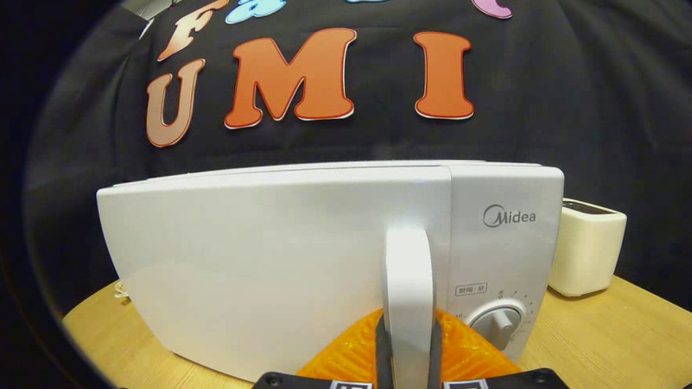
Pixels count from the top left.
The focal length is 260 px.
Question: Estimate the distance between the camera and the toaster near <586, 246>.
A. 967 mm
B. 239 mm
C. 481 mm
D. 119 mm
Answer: B.

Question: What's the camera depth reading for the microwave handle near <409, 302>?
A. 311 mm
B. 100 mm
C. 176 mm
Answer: B.

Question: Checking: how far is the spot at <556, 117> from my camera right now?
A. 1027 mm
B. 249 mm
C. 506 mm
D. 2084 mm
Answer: C.

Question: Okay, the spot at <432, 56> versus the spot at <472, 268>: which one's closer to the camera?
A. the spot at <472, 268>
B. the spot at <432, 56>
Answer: A.

